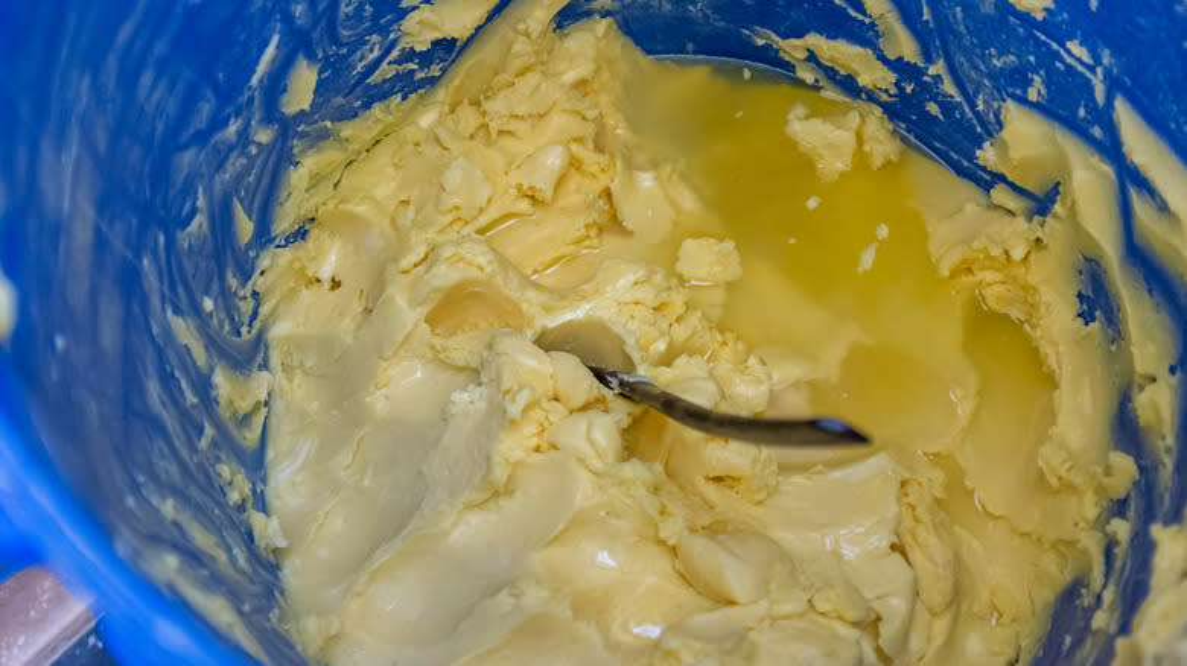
Checking: how far is the metal spoon from my camera right now? Reply in plain English. Approximately 45.7 cm.
